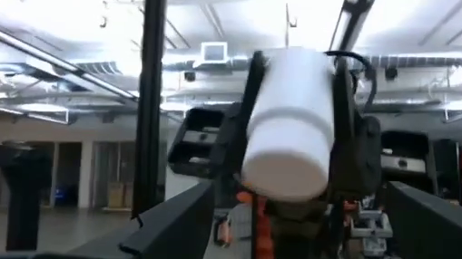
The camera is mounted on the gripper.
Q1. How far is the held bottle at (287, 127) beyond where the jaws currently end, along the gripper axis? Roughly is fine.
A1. Still 0.03 m.

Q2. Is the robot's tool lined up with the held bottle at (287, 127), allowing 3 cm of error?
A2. Yes

